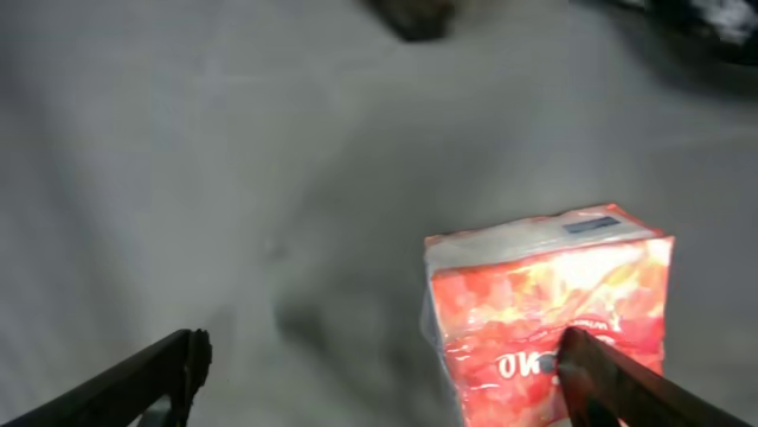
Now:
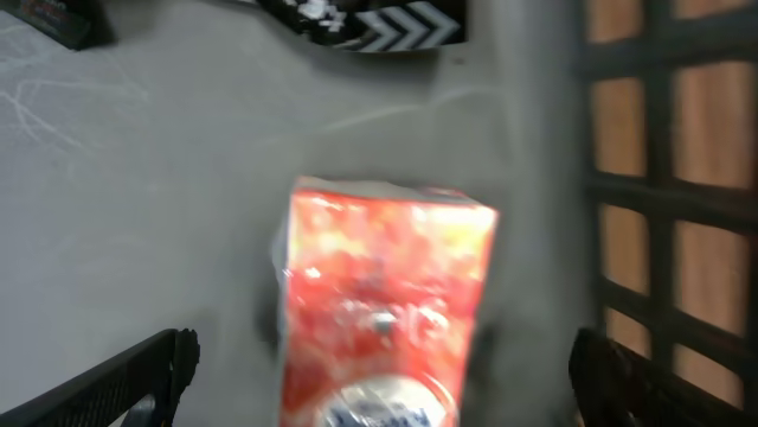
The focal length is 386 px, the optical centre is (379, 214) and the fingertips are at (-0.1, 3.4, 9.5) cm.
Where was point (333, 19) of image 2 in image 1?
[748, 30]
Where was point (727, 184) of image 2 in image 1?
out of view
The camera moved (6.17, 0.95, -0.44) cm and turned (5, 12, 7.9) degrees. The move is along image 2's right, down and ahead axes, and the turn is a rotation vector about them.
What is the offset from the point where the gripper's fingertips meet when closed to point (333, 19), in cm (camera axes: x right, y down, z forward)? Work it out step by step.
Same point in image 1: (748, 30)
Lens distortion: small
With the camera's turn undone = (748, 30) rotated by (-5, -12, -7.9) degrees = (588, 58)
Shift in x = 588 − 333 = 255 px
Pixels from centre = 588 − 379 = 209 px
Depth = (focal length × move right − pixels from centre × move ahead) / shift = (386 × 6.17 − 209 × (-0.44)) / 255 = (2381.62 − (-91.96)) / 255 = 2473.58 / 255 = 9.7 cm
Right of the camera = (x − centre x) × depth / focal length = (333 − 379) × 9.7 / 386 = -1.2 cm
Down from the camera = (y − centre y) × depth / focal length = (19 − 214) × 9.7 / 386 = -4.9 cm
Offset = (right, down, depth) − fingertips = (-1.2, -4.9, 9.7) − (-0.1, 3.4, 9.5) = (-1.1, -8.3, 0.2) cm
Between the fingers? no
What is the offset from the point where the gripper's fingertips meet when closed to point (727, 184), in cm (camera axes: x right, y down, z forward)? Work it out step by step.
Same point in image 1: out of view, so can't triangulate
Depth by eye ≈ 8.1 cm
Right of the camera = (x − centre x) × depth / focal length = (727 − 379) × 8.1 / 386 = 7.3 cm
Down from the camera = (y − centre y) × depth / focal length = (184 − 214) × 8.1 / 386 = -0.6 cm
Offset = (right, down, depth) − fingertips = (7.3, -0.6, 8.1) − (-0.1, 3.4, 9.5) = (7.4, -4.0, -1.4) cm
Between the fingers? no
